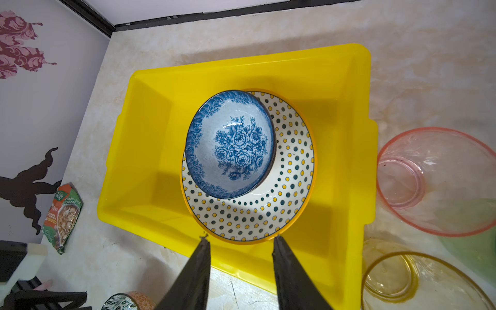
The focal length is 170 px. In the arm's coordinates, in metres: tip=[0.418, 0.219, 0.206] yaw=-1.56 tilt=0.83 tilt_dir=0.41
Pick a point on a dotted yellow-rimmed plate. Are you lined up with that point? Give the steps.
Dotted yellow-rimmed plate: pixel (268, 214)
Where the gripper would land if lowered straight down: (280, 220)
Offset right in the image ≈ -0.019 m
Offset up in the image ≈ 0.004 m
Image right, in the arm's axes = (cos(yaw), sin(yaw)) = (cos(-1.56), sin(-1.56)) = (0.011, -1.000)
Image up, in the arm's axes = (-sin(yaw), cos(yaw)) = (1.000, 0.011)
Move = offset right · image right + offset up · image up = -0.019 · (0.011, -1.000) + 0.004 · (1.000, 0.011) = (0.004, 0.019) m
New position = tip + move = (0.418, 0.219) + (0.004, 0.019) = (0.422, 0.238) m
Distance to move = √(0.004² + 0.019²) = 0.019 m
Lined up (within 0.02 m)? 0.019 < 0.02, so yes
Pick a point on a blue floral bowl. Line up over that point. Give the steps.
Blue floral bowl: pixel (230, 145)
Where the gripper would land if lowered straight down: (280, 220)
Offset right in the image ≈ -0.062 m
Offset up in the image ≈ 0.094 m
Image right, in the arm's axes = (cos(yaw), sin(yaw)) = (cos(-1.56), sin(-1.56)) = (0.011, -1.000)
Image up, in the arm's axes = (-sin(yaw), cos(yaw)) = (1.000, 0.011)
Move = offset right · image right + offset up · image up = -0.062 · (0.011, -1.000) + 0.094 · (1.000, 0.011) = (0.093, 0.063) m
New position = tip + move = (0.418, 0.219) + (0.093, 0.063) = (0.511, 0.282) m
Distance to move = √(0.093² + 0.063²) = 0.112 m
Lined up before the move (within 0.02 m)? 0.112 ≥ 0.02, so no
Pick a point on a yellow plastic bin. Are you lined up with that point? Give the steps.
Yellow plastic bin: pixel (150, 150)
Where the gripper would land if lowered straight down: (280, 220)
Offset right in the image ≈ -0.258 m
Offset up in the image ≈ 0.114 m
Image right, in the arm's axes = (cos(yaw), sin(yaw)) = (cos(-1.56), sin(-1.56)) = (0.011, -1.000)
Image up, in the arm's axes = (-sin(yaw), cos(yaw)) = (1.000, 0.011)
Move = offset right · image right + offset up · image up = -0.258 · (0.011, -1.000) + 0.114 · (1.000, 0.011) = (0.111, 0.259) m
New position = tip + move = (0.418, 0.219) + (0.111, 0.259) = (0.529, 0.478) m
Distance to move = √(0.111² + 0.259²) = 0.282 m
Lined up (within 0.02 m)? 0.282 ≥ 0.02, so no
